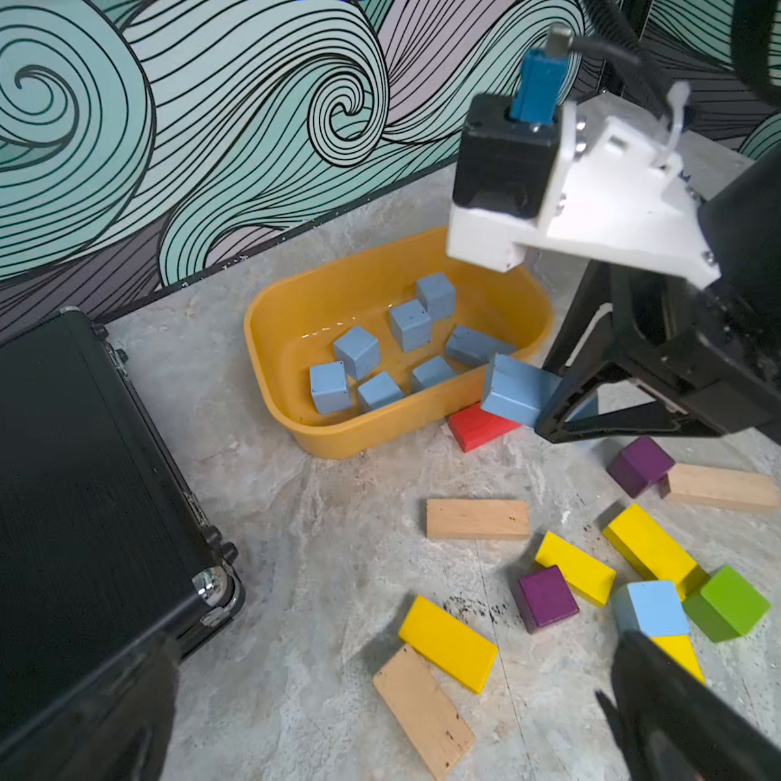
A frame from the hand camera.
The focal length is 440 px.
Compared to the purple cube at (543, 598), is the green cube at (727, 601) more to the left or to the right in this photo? right
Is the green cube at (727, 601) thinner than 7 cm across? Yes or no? yes
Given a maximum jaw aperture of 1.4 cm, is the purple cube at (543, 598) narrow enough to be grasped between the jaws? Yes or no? no
